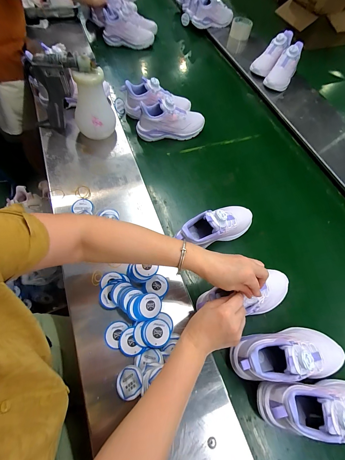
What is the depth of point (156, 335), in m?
0.415
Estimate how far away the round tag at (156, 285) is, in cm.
45.6
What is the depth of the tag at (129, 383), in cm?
37.9
